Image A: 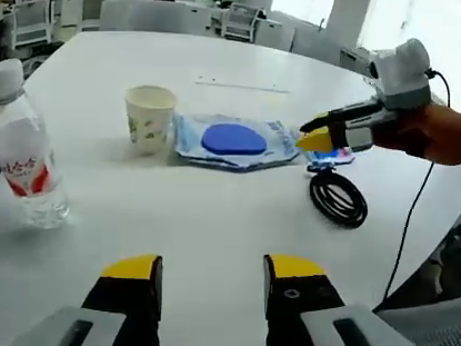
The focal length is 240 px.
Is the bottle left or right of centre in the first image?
left
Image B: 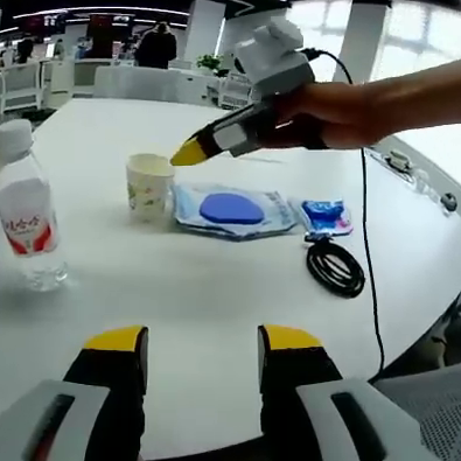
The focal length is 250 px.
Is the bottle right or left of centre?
left
